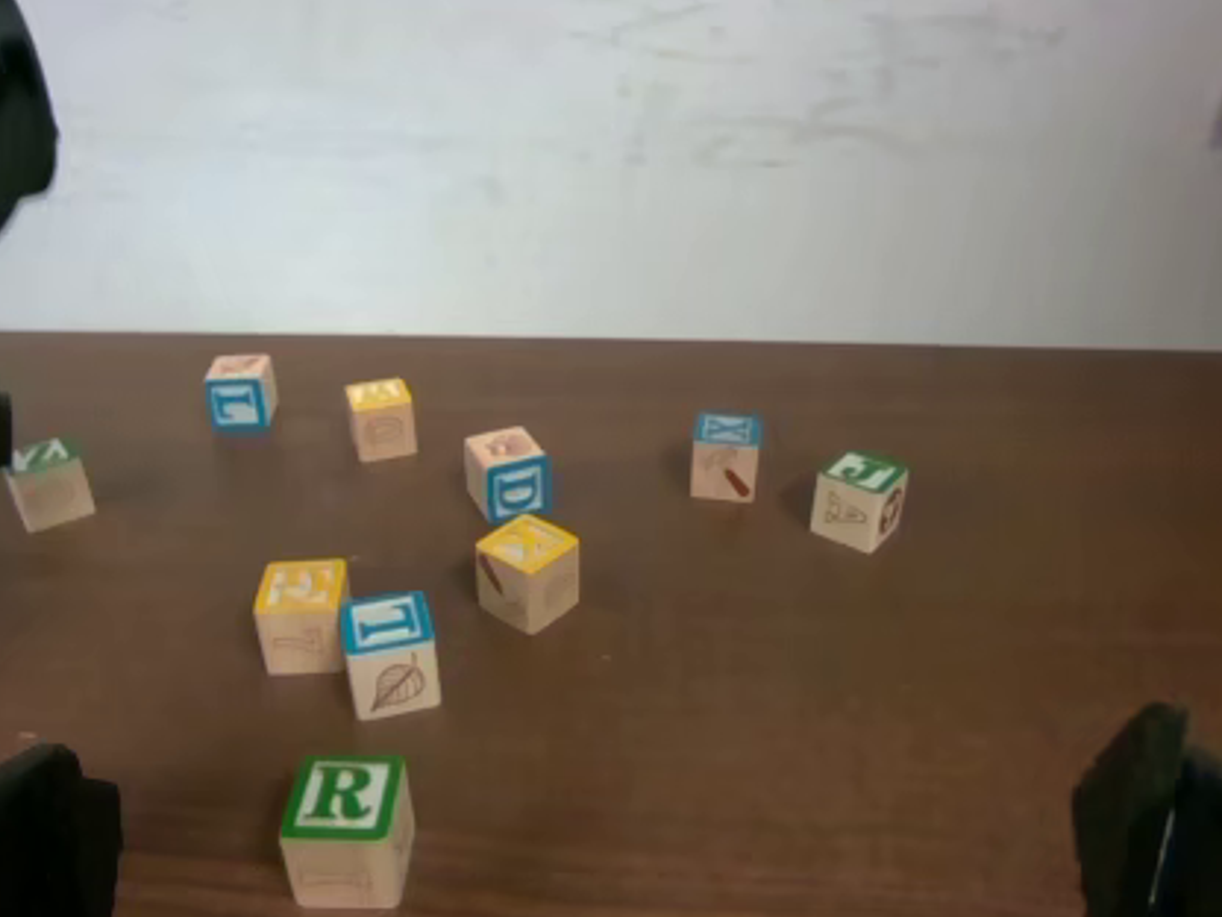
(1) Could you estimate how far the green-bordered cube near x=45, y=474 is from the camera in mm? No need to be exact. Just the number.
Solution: 434
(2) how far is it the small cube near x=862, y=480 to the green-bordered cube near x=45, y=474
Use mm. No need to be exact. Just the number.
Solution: 367
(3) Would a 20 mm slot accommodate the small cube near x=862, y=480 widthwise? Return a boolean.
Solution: false
